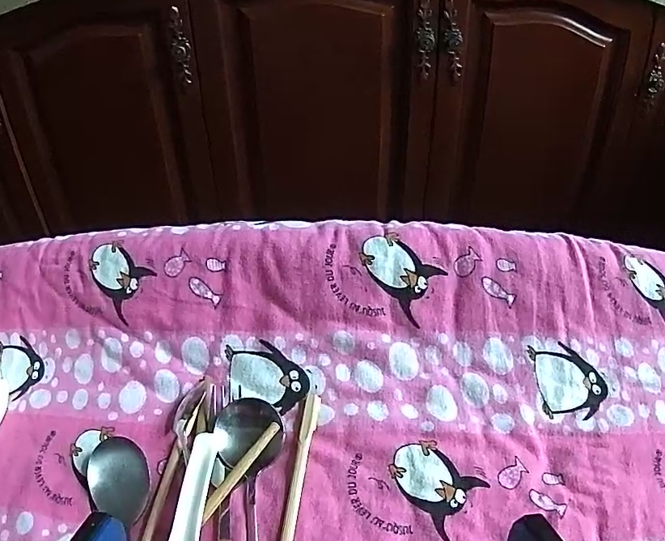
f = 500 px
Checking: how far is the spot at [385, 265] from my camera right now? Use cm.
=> 32 cm, roughly.
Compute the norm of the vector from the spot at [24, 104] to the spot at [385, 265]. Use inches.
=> That's roughly 34 in.
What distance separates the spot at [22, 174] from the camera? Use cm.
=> That's 89 cm.
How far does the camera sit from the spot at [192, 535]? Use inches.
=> The camera is 8 in from the spot at [192, 535].
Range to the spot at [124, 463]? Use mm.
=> Its depth is about 255 mm.
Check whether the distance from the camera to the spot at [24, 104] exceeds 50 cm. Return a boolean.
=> true
